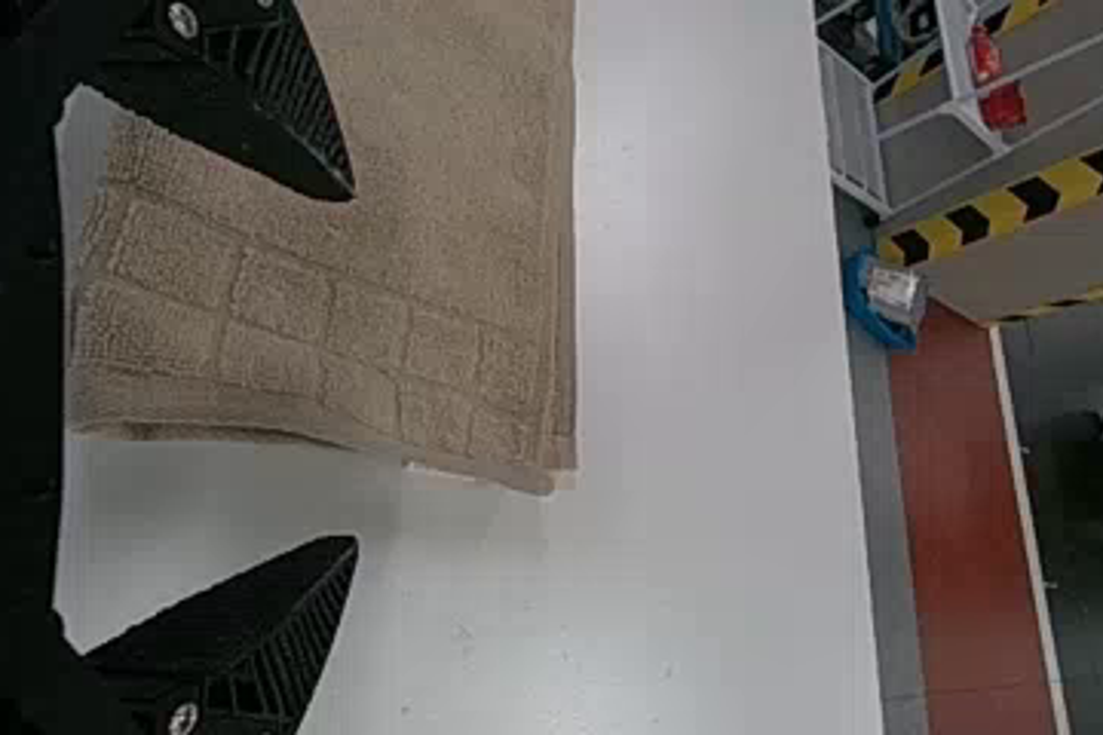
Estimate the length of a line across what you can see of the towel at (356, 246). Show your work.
True span ≈ 17.3 cm
Endpoints: (81, 246), (571, 246)
Span in the image = 571 - 81 = 490 px
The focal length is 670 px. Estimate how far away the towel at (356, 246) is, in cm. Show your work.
Distance from the camera = focal length × true span / span in the image = 670 × 17.3 / 490 = 23.7 cm
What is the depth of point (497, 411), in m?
0.254
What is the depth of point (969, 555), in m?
2.163
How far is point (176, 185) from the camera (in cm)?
19.9
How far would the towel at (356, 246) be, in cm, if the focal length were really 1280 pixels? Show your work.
Distance from the camera = focal length × true span / span in the image = 1280 × 17.3 / 490 = 45.2 cm
